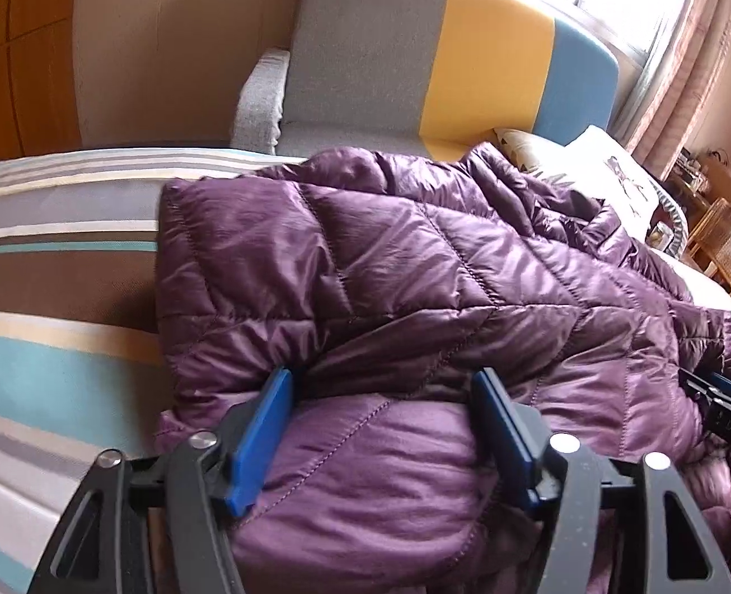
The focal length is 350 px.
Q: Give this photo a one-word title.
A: Laundry
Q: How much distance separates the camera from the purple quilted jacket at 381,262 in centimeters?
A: 12.7 cm
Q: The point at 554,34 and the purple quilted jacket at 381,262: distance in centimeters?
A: 114.5 cm
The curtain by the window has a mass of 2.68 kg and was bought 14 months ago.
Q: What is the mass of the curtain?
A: 2.68 kg
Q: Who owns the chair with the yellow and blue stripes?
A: The photo can't show who owns it.
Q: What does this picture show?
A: Black gripper fingers with blue pads are at a shiny purple quilted garment on a striped surface, with a grey, yellow and blue chair behind it.
